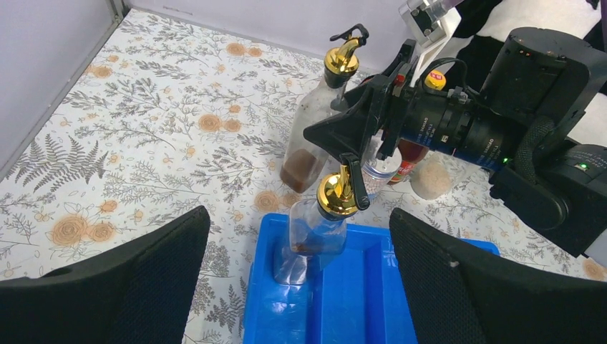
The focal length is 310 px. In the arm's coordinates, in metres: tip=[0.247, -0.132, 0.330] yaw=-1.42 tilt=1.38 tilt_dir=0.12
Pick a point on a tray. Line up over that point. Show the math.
Tray: at (346, 308)
Going straight down, the gripper lands at: (259, 298)
Gap right in the picture ≈ 0.126 m
Gap up in the picture ≈ -0.010 m
Picture right, in the arm's axes = (cos(yaw), sin(yaw)) = (cos(-1.42), sin(-1.42)) = (0.150, -0.989)
Picture up, in the arm's axes = (-sin(yaw), cos(yaw)) = (0.989, 0.150)
Move = gap right × picture right + gap up × picture up = 0.126 × (0.150, -0.989) + (-0.010) × (0.989, 0.150) = (0.009, -0.126) m
Target = tip + move = (0.247, -0.132) + (0.009, -0.126) = (0.256, -0.258) m
Length of the move = √(0.009² + (-0.126)²) = 0.126 m
Lined up before the move (within 0.02 m)? 0.126 ≥ 0.02, so no
